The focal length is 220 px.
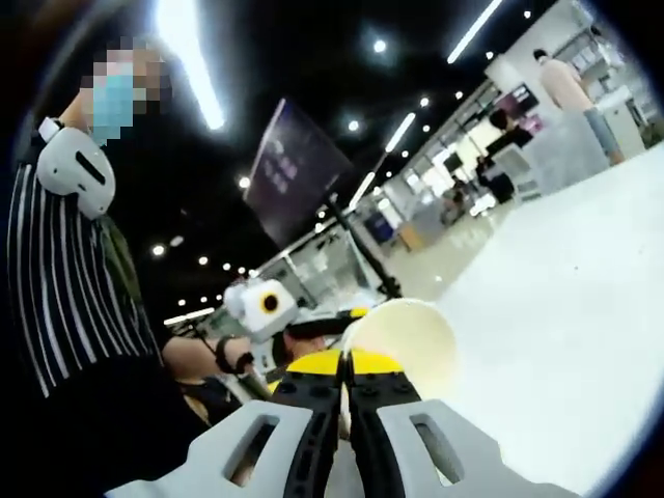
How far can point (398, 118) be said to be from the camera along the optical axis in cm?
361.1

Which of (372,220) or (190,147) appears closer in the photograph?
(190,147)

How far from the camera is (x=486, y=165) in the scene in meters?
3.780

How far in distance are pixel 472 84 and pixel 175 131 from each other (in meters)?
5.677

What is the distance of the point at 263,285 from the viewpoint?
26.7cm

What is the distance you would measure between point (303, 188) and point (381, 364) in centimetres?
68.9

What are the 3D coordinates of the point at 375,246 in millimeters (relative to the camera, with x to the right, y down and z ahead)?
(861, -166, 5936)

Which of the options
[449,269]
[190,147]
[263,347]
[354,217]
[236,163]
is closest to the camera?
[263,347]

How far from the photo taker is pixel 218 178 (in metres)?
2.412

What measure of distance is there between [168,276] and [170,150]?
2737mm

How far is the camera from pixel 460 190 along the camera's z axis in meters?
4.763

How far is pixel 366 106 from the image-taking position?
9.423 feet

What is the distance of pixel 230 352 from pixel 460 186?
18.690 feet

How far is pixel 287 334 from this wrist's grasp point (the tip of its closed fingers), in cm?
19.1

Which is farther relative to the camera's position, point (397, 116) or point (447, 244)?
point (447, 244)

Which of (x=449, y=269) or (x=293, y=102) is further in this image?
(x=449, y=269)

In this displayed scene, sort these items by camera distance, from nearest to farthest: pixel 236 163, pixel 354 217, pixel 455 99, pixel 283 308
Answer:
pixel 283 308 → pixel 236 163 → pixel 455 99 → pixel 354 217

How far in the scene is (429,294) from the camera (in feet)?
9.925

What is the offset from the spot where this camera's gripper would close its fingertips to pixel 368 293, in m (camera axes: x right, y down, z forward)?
(0.083, 0.095, 0.676)

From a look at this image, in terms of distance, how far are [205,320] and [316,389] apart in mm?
6572

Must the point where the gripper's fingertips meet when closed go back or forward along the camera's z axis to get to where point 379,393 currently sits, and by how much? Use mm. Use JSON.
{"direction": "back", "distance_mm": 56}

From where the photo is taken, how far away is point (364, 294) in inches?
34.04

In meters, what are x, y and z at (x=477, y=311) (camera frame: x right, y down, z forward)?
(0.366, 0.162, 0.505)

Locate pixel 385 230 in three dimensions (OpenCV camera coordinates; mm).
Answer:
(1125, -579, 5798)

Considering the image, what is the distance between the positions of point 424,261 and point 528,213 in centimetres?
377.0

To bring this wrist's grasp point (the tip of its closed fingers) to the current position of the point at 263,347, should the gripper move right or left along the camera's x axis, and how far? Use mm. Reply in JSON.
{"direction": "left", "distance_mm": 112}

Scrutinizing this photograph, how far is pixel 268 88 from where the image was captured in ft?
5.665
